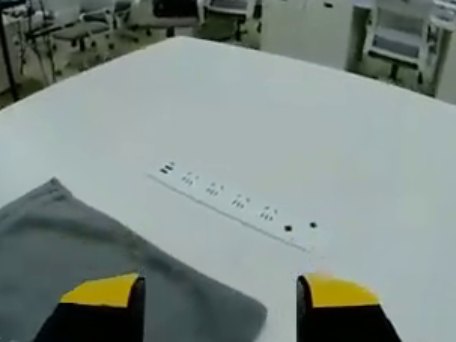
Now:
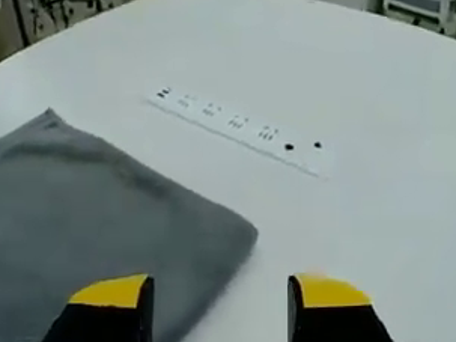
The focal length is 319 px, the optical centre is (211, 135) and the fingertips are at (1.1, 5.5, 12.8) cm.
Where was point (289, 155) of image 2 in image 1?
[289, 236]
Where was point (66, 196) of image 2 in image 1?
[84, 276]
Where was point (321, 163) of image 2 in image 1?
[317, 242]
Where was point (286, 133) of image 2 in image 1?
[285, 214]
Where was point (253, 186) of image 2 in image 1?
[258, 266]
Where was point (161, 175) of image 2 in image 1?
[177, 259]
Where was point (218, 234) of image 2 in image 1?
[232, 316]
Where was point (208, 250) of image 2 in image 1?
[223, 330]
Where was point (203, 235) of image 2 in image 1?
[219, 318]
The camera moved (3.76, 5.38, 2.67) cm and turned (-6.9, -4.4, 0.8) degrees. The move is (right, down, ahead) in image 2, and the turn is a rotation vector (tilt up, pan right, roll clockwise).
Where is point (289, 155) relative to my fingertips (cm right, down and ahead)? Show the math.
In image 1: (289, 236)
Lens distortion: too large to triangulate
Depth ≈ 33.7 cm
Right of the camera ≈ 8.5 cm
Down from the camera ≈ 2.2 cm
From the fingertips = (right, down, depth) - fingertips = (8.5, 2.2, 33.7) - (1.1, 5.5, 12.8) = (7.4, -3.3, 20.9) cm
Between the fingers? no
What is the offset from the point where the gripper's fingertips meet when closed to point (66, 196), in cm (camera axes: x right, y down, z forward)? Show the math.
In image 1: (84, 276)
Lens distortion: too large to triangulate
Depth ≈ 30.9 cm
Right of the camera ≈ -15.3 cm
Down from the camera ≈ 6.5 cm
From the fingertips = (right, down, depth) - fingertips = (-15.3, 6.5, 30.9) - (1.1, 5.5, 12.8) = (-16.4, 1.0, 18.1) cm
Between the fingers? no
